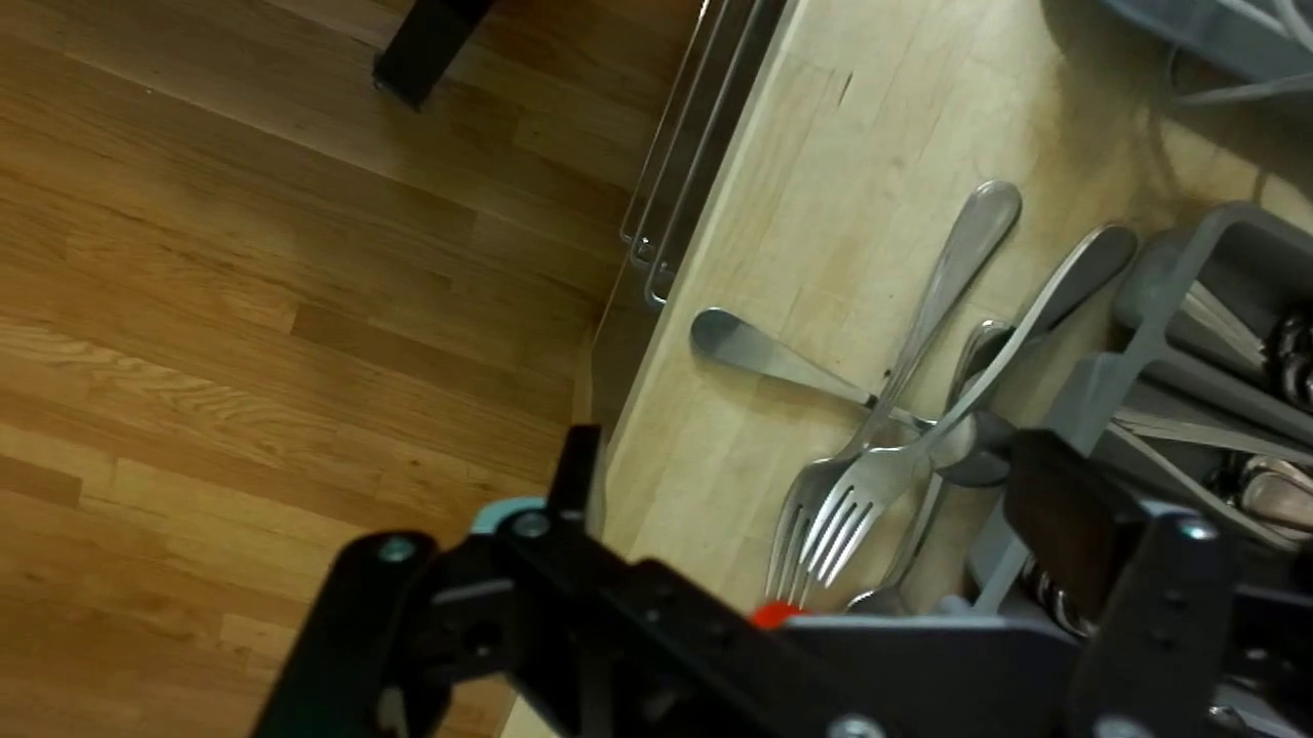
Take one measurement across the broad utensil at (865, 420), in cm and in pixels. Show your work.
True span ~ 20.4 cm
Opposite edges: (766, 598), (998, 182)
Apparent span = sqrt((998 - 766)**2 + (598 - 182)**2) = 476 px
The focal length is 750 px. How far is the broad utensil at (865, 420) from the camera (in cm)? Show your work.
Depth = focal length * true span / apparent span = 750 * 20.4 / 476 = 32.1 cm
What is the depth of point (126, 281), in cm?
114.3
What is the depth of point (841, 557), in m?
0.323
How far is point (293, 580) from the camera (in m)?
1.300
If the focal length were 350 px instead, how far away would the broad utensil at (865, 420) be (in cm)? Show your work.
Depth = focal length * true span / apparent span = 350 * 20.4 / 476 = 15.0 cm
